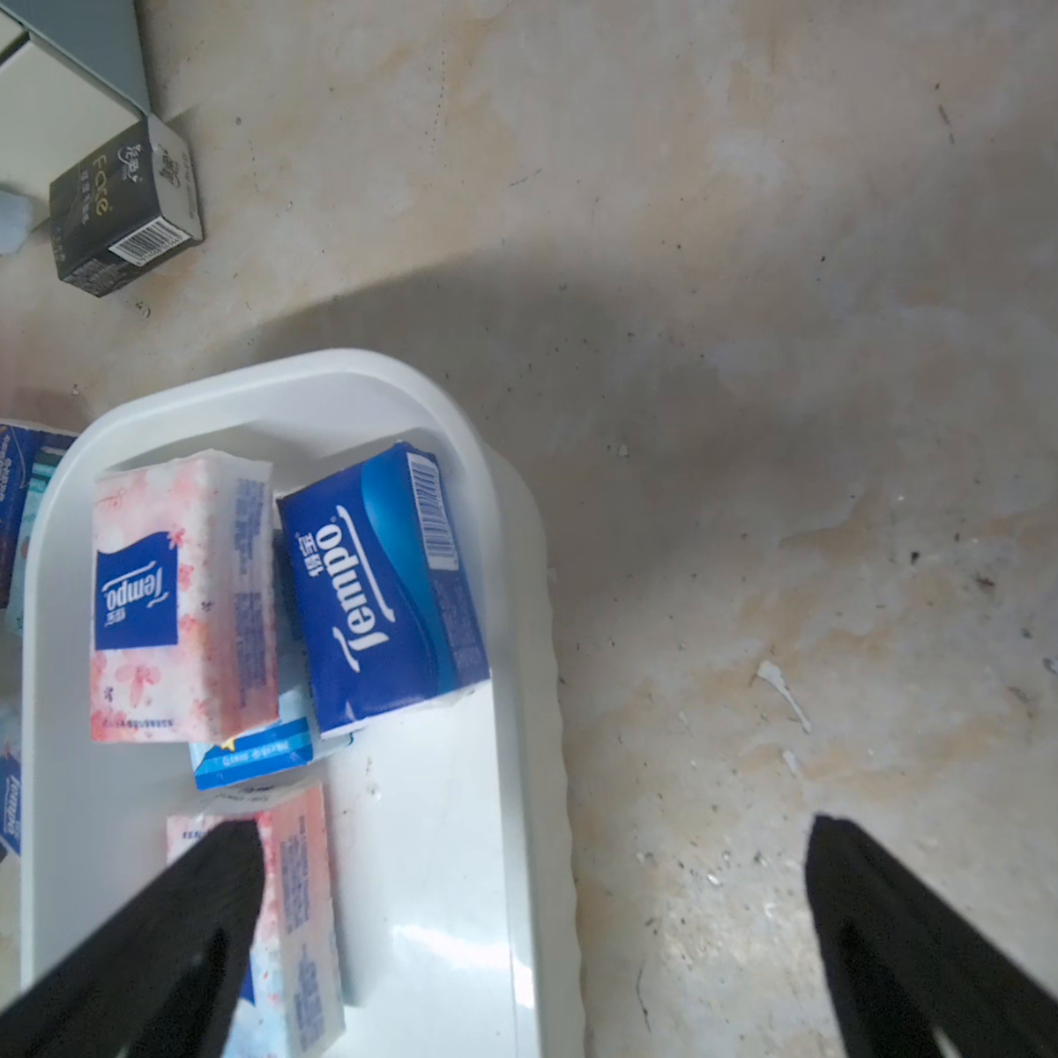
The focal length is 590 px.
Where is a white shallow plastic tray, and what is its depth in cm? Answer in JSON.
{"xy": [446, 787], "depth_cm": 19.9}
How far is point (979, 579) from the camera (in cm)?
15.1
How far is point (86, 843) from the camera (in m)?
0.19
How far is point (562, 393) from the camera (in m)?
0.20
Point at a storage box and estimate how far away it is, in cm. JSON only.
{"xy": [122, 204], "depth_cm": 24.5}
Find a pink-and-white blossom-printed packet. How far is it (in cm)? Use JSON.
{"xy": [182, 519], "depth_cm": 16.4}
